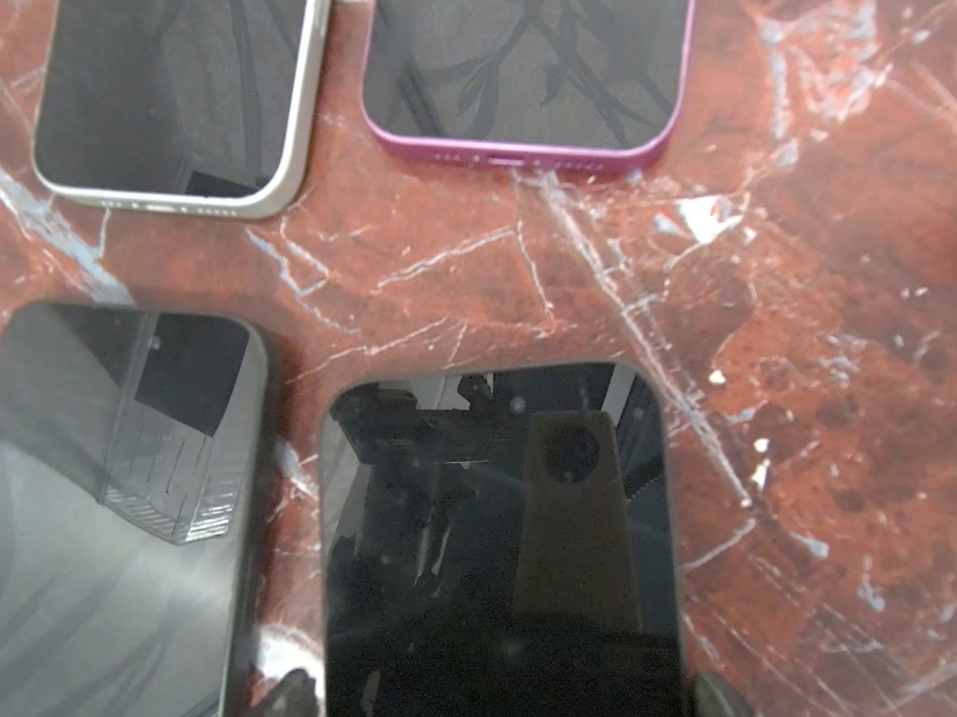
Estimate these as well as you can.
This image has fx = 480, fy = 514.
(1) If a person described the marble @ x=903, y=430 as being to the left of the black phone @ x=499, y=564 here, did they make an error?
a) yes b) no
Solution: a
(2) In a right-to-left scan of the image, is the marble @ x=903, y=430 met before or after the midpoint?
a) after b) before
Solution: b
